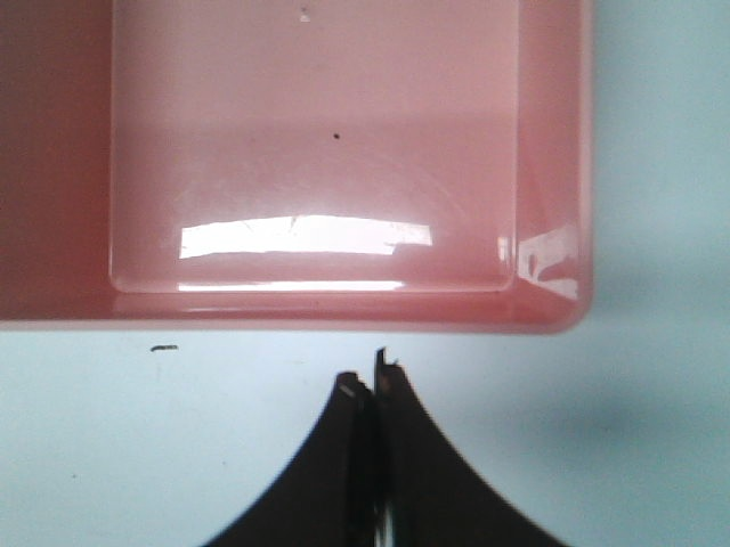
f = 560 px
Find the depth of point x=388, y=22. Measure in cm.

I'd estimate 29.7 centimetres.

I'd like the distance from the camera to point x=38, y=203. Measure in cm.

That's 25.8 centimetres.

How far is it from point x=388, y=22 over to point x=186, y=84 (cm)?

Straight line: 11.4 centimetres.

